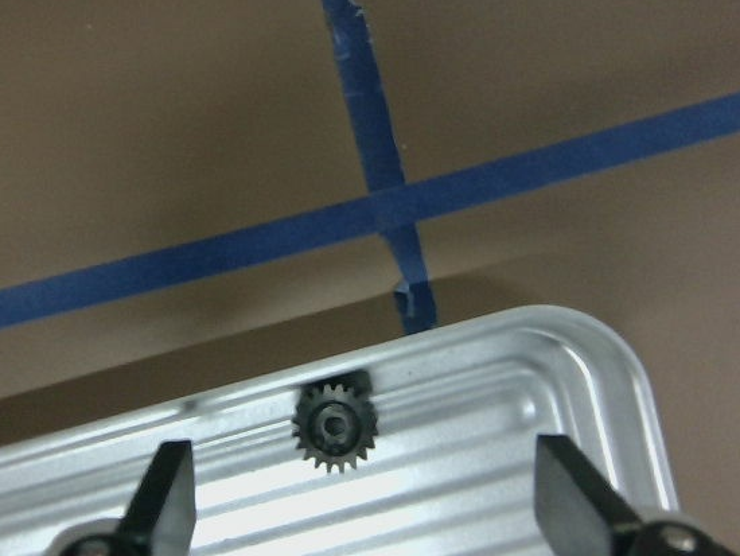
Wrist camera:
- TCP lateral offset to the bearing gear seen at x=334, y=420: left by 0.7 centimetres
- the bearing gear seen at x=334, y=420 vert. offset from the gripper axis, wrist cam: up by 1.1 centimetres
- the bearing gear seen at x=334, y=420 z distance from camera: 15.7 centimetres
